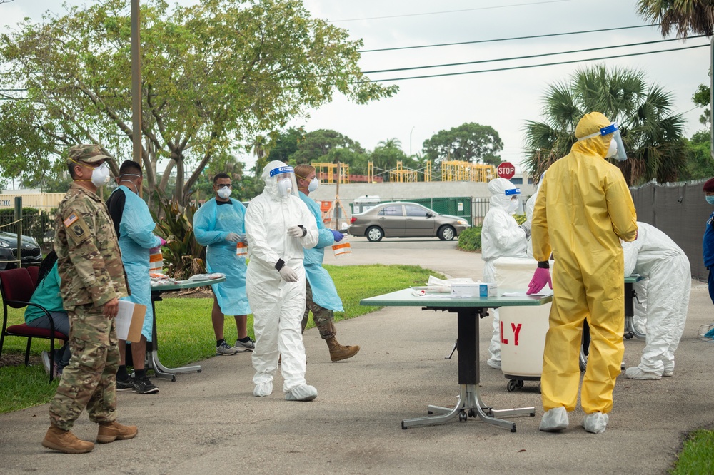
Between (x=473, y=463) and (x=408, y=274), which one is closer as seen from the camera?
(x=473, y=463)

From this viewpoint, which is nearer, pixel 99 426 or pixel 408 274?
pixel 99 426

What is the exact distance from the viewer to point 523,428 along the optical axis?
5.70 meters

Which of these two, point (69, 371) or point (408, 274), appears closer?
point (69, 371)

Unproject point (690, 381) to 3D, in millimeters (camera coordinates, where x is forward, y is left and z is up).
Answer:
(7137, -2907, -1259)

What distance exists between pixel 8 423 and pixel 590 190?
4.63 m

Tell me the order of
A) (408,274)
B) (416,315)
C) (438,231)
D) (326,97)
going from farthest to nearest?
(438,231), (326,97), (408,274), (416,315)

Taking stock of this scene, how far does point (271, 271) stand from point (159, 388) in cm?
170

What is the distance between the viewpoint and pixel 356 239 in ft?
115

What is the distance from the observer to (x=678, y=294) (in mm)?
7410

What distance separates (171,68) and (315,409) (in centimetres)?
1980

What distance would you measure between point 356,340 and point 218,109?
51.7 ft

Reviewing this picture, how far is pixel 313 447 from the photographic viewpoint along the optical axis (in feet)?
17.5

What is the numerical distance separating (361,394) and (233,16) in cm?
1998

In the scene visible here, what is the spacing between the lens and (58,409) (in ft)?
17.3

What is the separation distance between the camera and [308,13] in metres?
25.3

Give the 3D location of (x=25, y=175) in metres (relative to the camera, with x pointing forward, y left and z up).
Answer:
(27.47, 11.12, 2.09)

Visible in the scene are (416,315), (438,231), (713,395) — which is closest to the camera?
(713,395)

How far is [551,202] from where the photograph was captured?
575 centimetres

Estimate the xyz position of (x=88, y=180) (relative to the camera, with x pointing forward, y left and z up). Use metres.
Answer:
(5.61, 1.83, 0.39)

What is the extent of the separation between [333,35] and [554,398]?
22003mm

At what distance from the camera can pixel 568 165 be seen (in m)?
5.79

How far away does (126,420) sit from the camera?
20.5 feet
